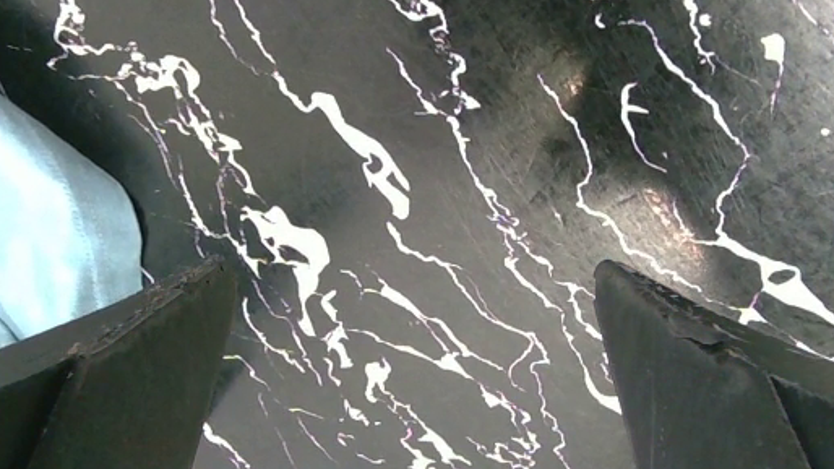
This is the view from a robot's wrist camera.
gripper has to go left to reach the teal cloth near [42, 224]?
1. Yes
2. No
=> 1
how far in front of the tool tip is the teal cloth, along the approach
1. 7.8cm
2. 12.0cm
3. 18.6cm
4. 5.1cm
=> 1
